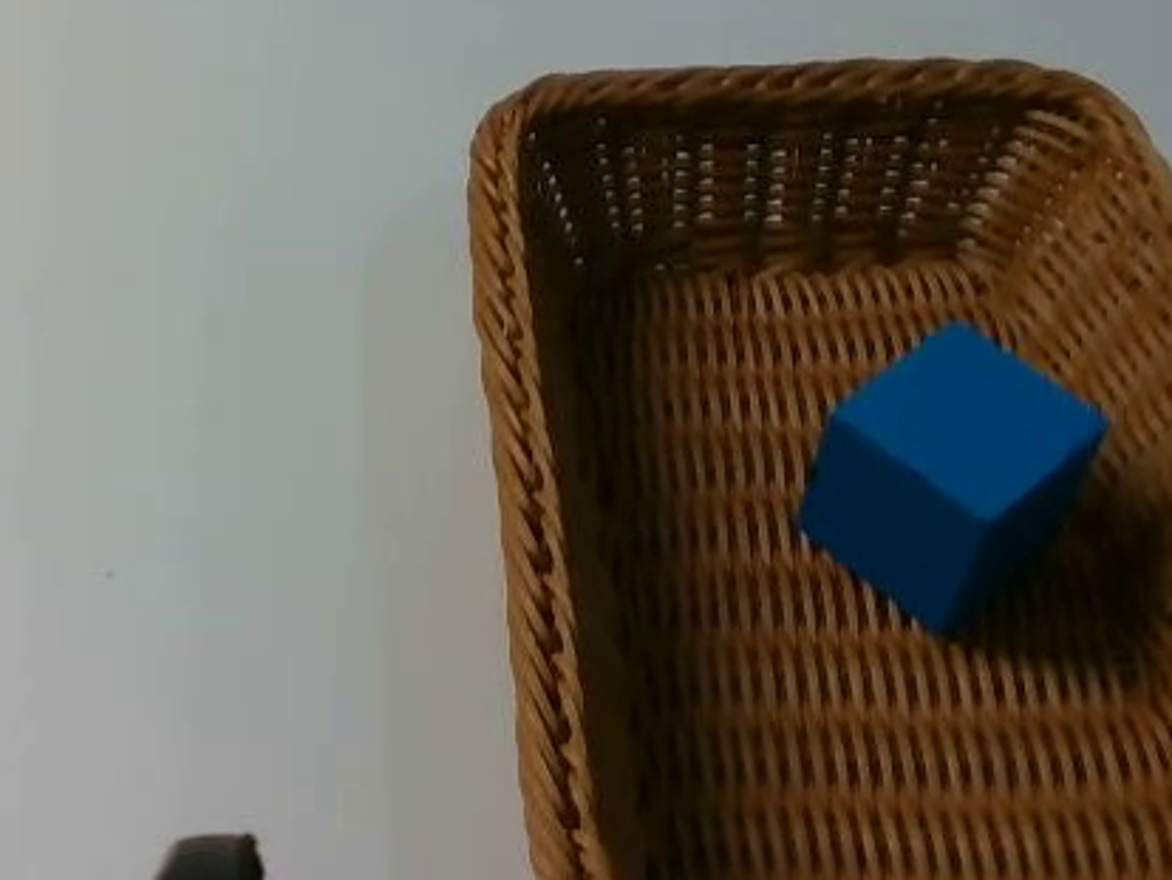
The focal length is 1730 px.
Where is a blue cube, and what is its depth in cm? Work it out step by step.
Position in the image: (949, 462)
Edges: (871, 581), (1018, 360)
Span in the image = √((1018 − 871)² + (581 − 360)²) = 265 px
Actual span ≈ 6.8 cm
Depth = focal length × actual span / span in the image = 1730 × 6.8 / 265 = 44.4 cm
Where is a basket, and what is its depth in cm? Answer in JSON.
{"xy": [819, 816], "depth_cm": 43.0}
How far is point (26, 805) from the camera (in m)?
0.447
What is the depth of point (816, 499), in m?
0.469
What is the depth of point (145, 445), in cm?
52.7
